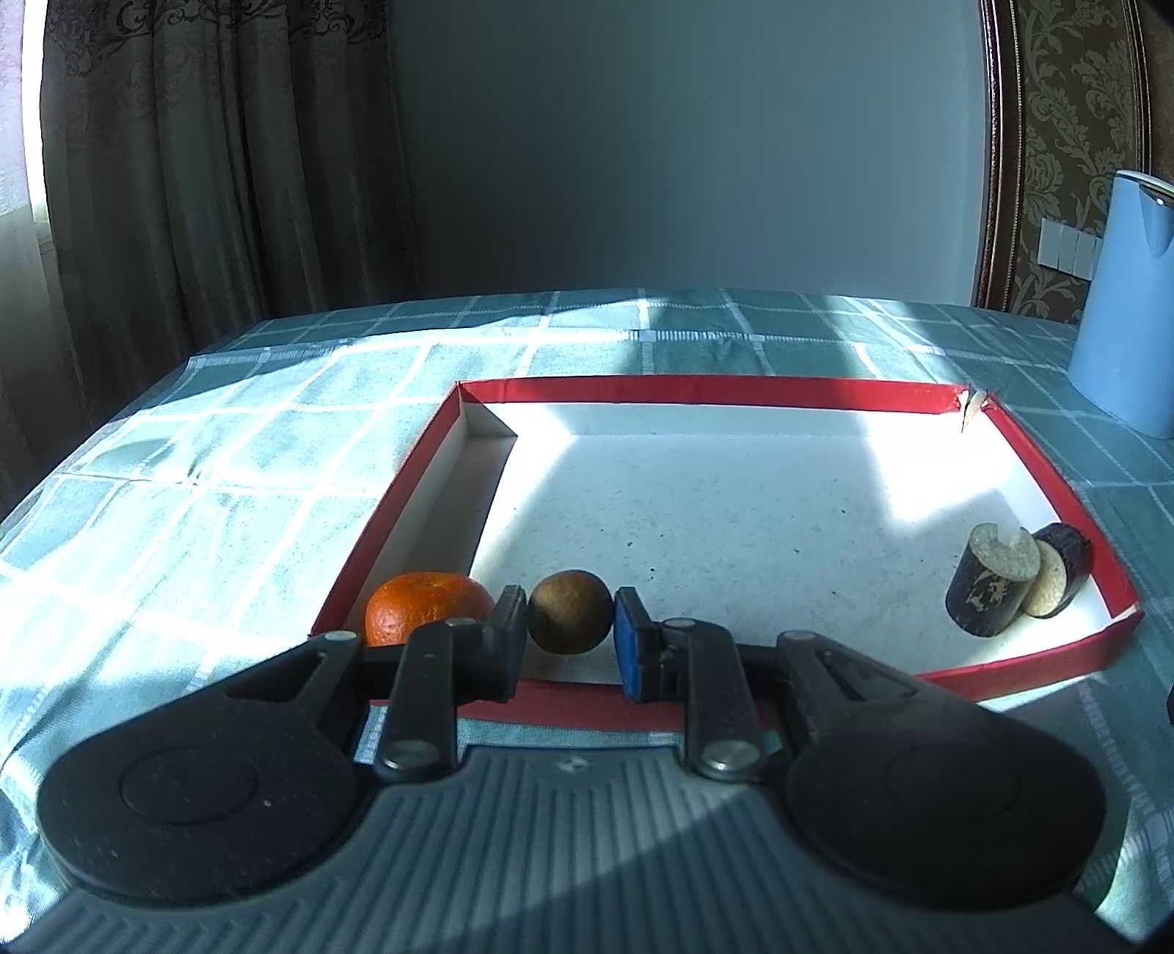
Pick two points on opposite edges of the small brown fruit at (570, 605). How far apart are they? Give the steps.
Real span ≈ 2.3 cm
Opposite edges: (570, 570), (570, 654)
Span in the image = 654 - 570 = 84 px
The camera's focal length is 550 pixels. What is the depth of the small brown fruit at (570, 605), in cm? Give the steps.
Distance = focal length · real span / span in the image = 550 · 2.3 / 84 = 15.1 cm
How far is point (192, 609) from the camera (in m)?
0.202
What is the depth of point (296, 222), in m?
0.823
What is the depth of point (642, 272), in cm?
109.3
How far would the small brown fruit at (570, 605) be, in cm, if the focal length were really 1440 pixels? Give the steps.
Distance = focal length · real span / span in the image = 1440 · 2.3 / 84 = 39.4 cm
